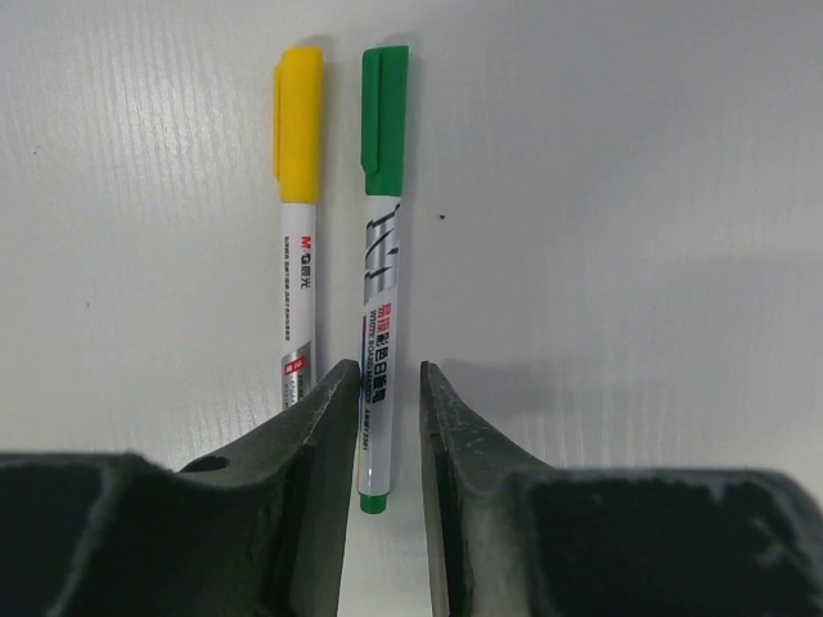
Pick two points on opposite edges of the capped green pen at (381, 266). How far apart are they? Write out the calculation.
Real span ~ 13.9 cm
Opposite edges: (378, 513), (385, 47)
Apparent span = sqrt((385 - 378)**2 + (513 - 47)**2) = 466 px
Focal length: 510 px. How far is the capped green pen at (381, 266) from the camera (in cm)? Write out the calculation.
Distance from the camera = focal length * real span / apparent span = 510 * 13.9 / 466 = 15.2 cm
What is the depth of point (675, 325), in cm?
15.6
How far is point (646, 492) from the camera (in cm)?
3.3
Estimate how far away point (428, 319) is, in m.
0.157
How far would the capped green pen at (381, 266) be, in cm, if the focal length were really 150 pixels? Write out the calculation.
Distance from the camera = focal length * real span / apparent span = 150 * 13.9 / 466 = 4.5 cm
